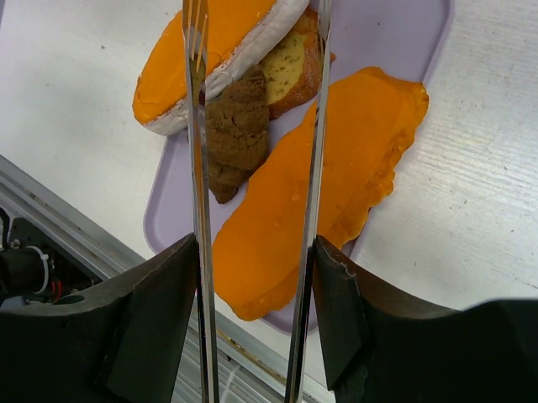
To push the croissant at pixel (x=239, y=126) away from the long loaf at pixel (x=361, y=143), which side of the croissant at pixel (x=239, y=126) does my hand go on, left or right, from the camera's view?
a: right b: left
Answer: a
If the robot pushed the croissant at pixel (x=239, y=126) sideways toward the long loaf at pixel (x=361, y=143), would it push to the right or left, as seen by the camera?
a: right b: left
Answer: a
